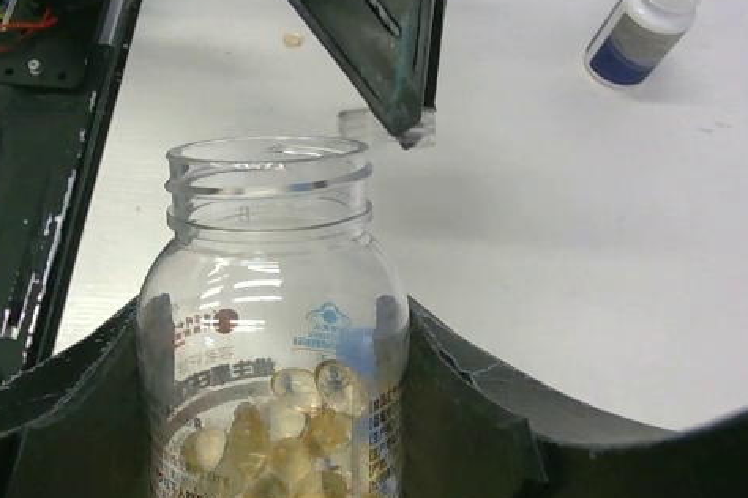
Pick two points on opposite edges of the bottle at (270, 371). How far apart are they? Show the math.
Physical size ≈ 4.6 cm
Opposite edges: (141, 371), (403, 371)
Size in the image = 403 − 141 = 262 px
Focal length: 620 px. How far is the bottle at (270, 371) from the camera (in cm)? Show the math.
Depth = focal length × physical size ÷ size in the image = 620 × 4.6 ÷ 262 = 10.9 cm
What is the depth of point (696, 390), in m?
0.37
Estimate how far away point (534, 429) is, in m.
0.07
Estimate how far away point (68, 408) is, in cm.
7.8
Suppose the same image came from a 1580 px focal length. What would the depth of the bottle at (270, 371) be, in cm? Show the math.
Depth = focal length × physical size ÷ size in the image = 1580 × 4.6 ÷ 262 = 27.7 cm
